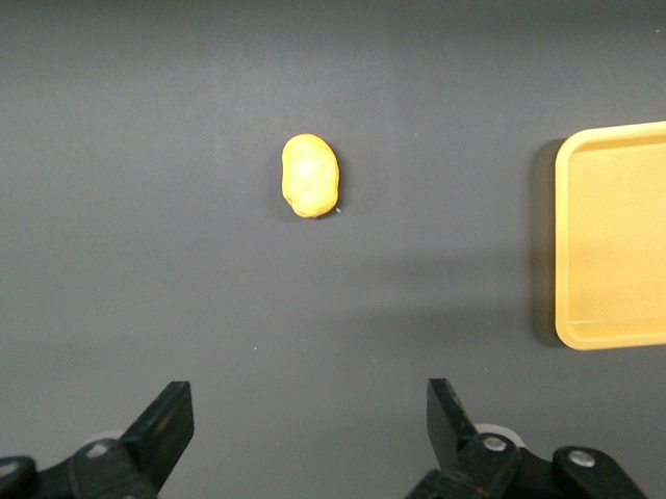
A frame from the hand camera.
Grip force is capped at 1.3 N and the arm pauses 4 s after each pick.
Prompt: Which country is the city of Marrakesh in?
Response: Marrakesh is in Morocco.

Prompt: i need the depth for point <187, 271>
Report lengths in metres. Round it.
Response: The camera is 0.52 m from point <187, 271>.

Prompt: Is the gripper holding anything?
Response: No, it's empty

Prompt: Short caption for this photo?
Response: Yellow lump and tray on grey surface

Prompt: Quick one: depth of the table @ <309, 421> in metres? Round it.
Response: The table @ <309, 421> sits about 0.56 m away.

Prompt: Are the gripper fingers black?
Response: Yes, both visible gripper fingers are black.

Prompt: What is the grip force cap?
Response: 1.3 N

